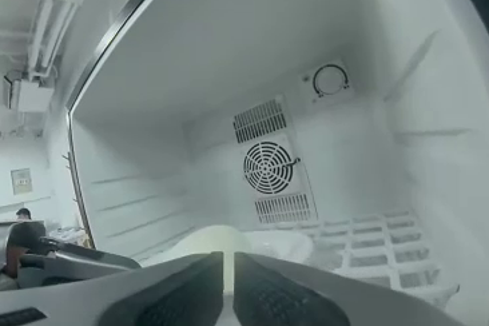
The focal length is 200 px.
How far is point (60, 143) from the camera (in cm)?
254.2
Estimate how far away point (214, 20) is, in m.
0.157
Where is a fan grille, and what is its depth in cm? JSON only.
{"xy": [270, 166], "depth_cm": 29.1}
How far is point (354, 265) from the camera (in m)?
0.126
